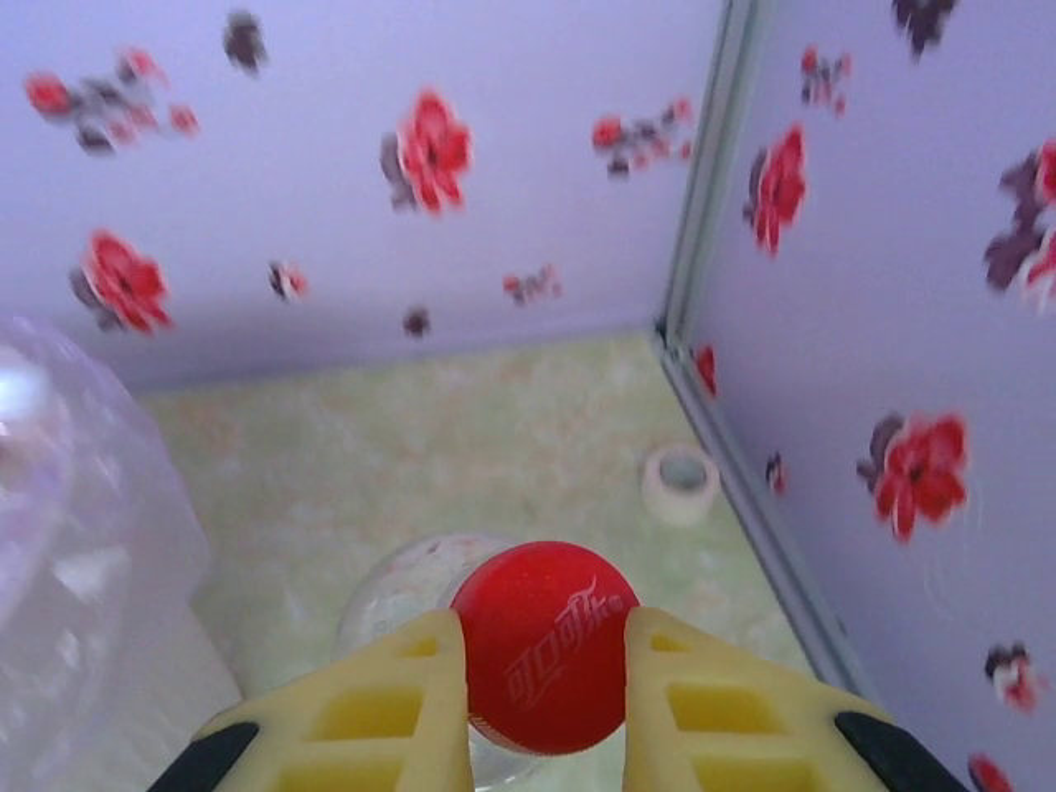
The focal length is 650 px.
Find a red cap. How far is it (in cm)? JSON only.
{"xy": [545, 606], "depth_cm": 8.5}
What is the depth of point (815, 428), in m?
0.57
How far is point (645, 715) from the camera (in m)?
0.07
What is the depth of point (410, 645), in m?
0.08
